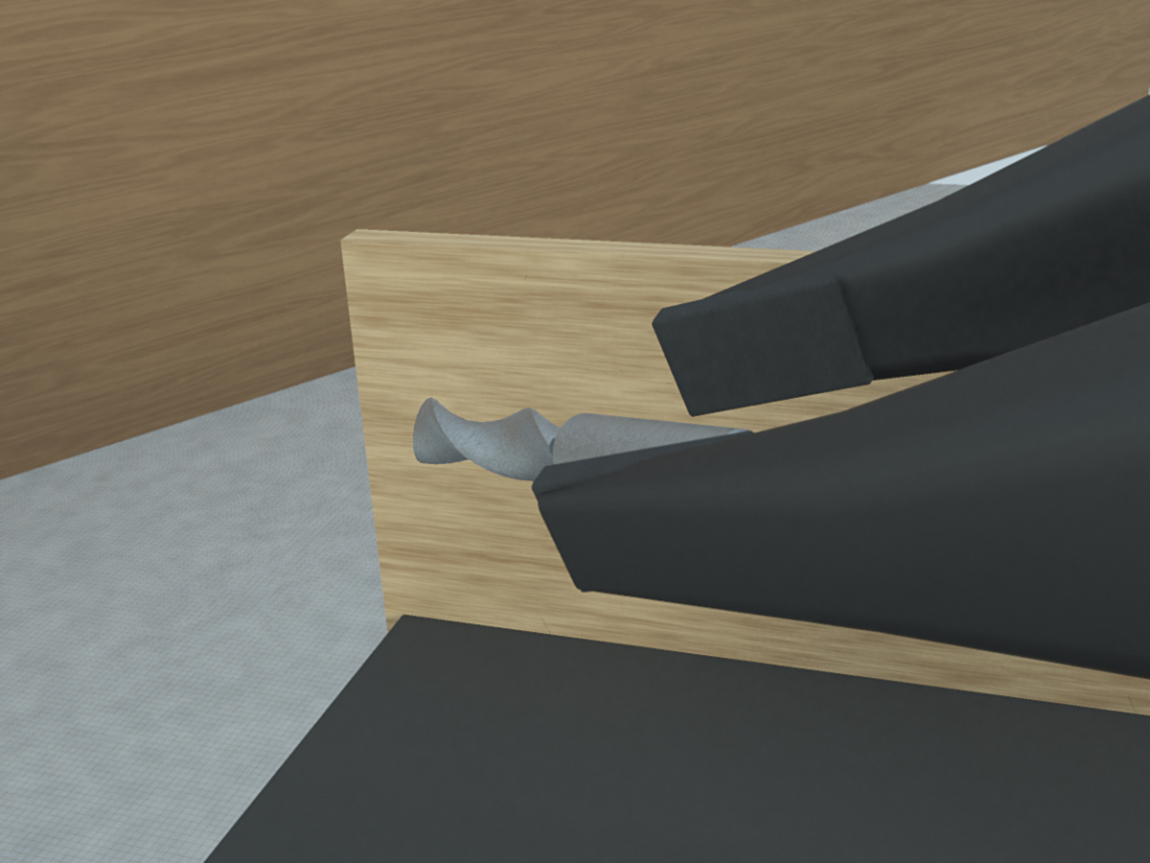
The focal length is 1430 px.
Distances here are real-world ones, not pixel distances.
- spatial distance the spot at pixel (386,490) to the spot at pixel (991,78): 418 centimetres
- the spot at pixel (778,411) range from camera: 72 centimetres
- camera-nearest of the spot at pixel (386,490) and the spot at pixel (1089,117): The spot at pixel (386,490)
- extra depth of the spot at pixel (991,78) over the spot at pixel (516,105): 118 centimetres
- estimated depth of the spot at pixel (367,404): 79 centimetres
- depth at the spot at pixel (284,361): 317 centimetres
